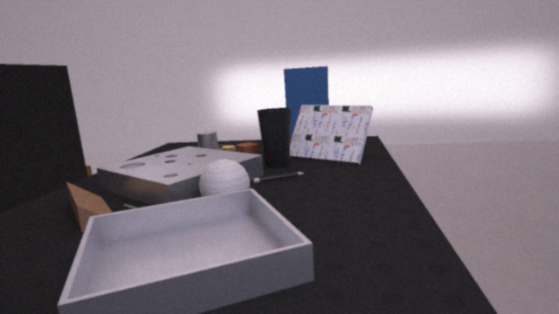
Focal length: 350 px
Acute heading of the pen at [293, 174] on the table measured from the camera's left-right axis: 19°
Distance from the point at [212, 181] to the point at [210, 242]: 9cm
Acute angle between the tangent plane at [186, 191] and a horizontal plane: 90°
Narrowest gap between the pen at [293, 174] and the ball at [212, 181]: 8cm
